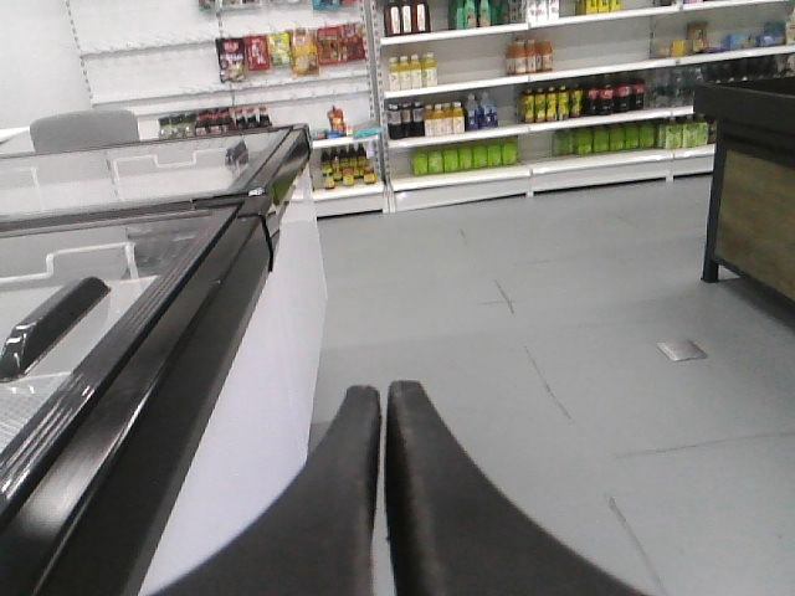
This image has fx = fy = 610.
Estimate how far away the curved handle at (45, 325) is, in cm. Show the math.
Real size ≈ 2.9 cm
Edges: (32, 312), (58, 338)
Apparent size = √((58 - 32)² + (338 - 312)²) = 37 px
Depth = focal length · real size / apparent size = 610 · 2.9 / 37 = 47.8 cm
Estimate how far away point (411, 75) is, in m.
3.784
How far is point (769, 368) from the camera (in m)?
1.871
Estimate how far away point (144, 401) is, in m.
0.390
